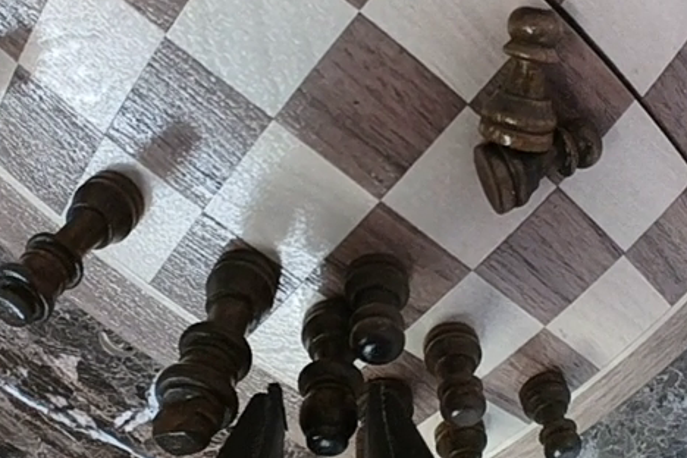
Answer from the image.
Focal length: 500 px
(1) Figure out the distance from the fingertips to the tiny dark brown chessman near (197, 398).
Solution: 1.1 inches
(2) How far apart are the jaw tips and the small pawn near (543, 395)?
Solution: 2.8 inches
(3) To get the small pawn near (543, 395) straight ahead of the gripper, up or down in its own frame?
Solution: down
